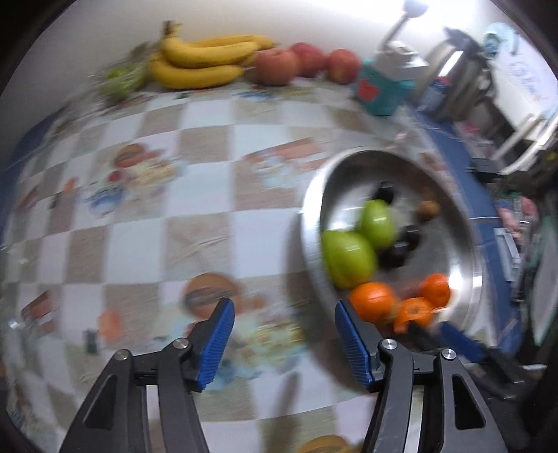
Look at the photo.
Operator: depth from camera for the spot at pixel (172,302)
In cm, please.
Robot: roughly 15.6 cm
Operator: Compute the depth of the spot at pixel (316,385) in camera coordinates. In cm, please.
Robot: roughly 14.9 cm
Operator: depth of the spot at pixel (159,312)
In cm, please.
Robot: roughly 15.0 cm
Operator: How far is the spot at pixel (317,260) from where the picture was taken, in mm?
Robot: roughly 154 mm
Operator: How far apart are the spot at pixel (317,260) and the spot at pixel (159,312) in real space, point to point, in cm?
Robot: roughly 13.5 cm
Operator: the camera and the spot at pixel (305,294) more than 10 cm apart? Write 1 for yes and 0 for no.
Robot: 1
